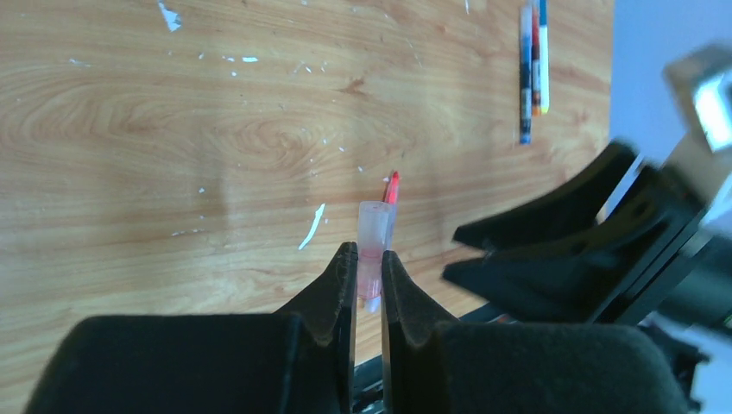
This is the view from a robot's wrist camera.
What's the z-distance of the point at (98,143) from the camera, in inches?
roughly 6.6 inches

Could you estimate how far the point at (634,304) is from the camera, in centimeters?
roughly 18.7 centimeters

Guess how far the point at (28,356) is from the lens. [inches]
roughly 6.2 inches

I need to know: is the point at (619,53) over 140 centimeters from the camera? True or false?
false

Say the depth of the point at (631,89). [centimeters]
roughly 62.4 centimeters

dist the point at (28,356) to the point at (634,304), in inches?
roughly 11.1 inches

